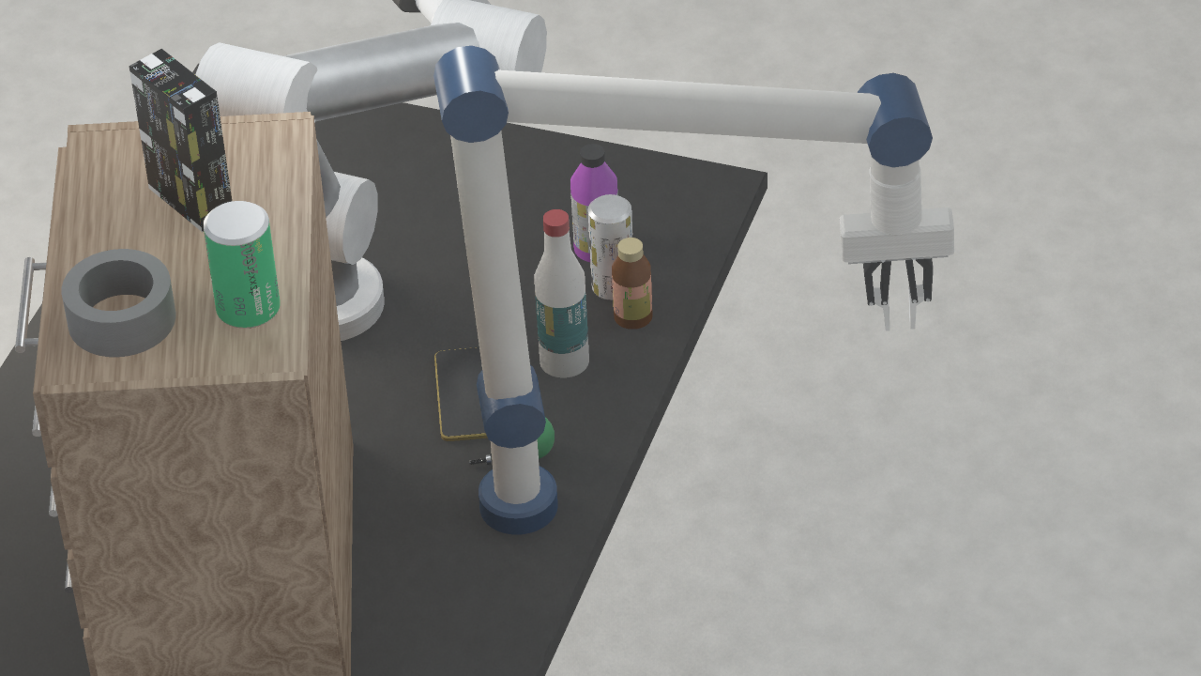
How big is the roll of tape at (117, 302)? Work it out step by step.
True size: about 10.8 cm
Opposite edges: (66, 313), (172, 292)
Size in pixels = sqrt((172 - 66)^2 + (313 - 292)^2) = 108 px
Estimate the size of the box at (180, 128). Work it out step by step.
True size: about 18.8 cm
Opposite edges: (168, 53), (197, 227)
Size in pixels = sqrt((197 - 168)^2 + (227 - 53)^2) = 176 px
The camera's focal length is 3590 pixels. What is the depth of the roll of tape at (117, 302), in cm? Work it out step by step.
Depth = focal length * true size / size in pixels = 3590 * 10.8 / 108 = 359.0 cm
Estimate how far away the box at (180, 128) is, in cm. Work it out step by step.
Depth = focal length * true size / size in pixels = 3590 * 18.8 / 176 = 383.5 cm
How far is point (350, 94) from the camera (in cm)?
408.8
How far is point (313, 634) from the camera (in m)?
3.861
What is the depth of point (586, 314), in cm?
428.7
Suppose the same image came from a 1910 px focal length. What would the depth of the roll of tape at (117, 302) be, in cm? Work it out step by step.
Depth = focal length * true size / size in pixels = 1910 * 10.8 / 108 = 191.0 cm
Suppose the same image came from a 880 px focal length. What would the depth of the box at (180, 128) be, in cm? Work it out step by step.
Depth = focal length * true size / size in pixels = 880 * 18.8 / 176 = 94.0 cm
